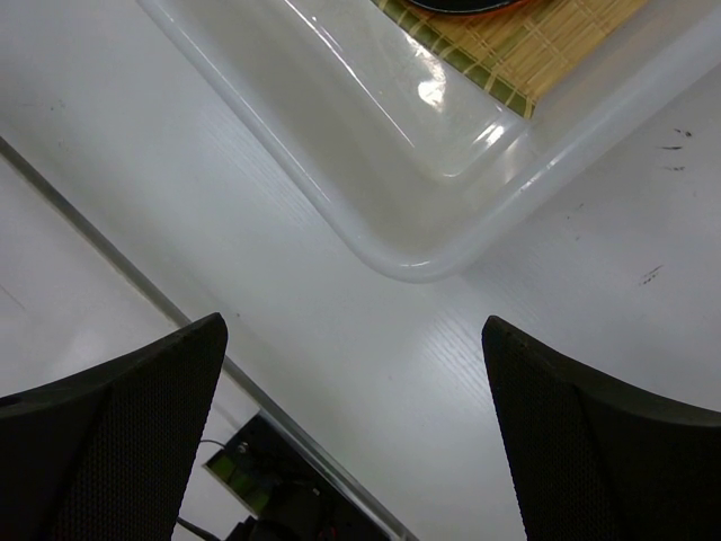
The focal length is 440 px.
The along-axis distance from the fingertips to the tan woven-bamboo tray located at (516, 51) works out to 8 inches.
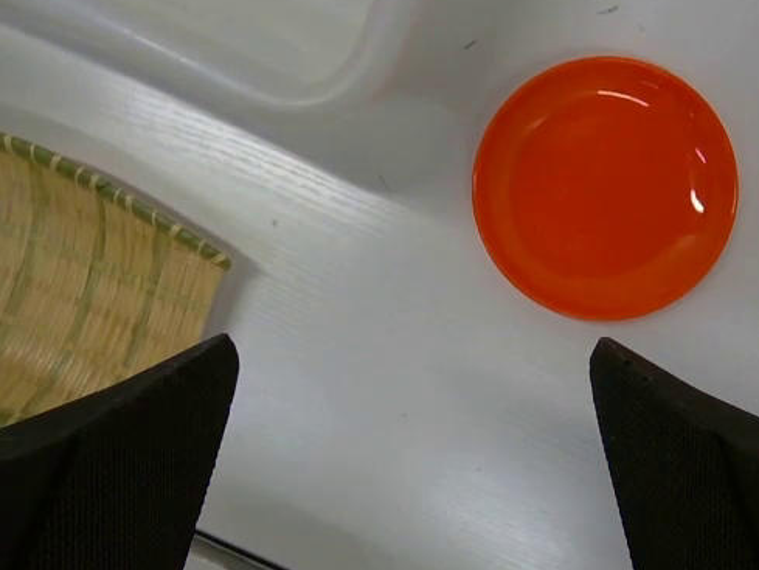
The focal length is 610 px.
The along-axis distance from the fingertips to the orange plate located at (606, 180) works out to 7 inches.
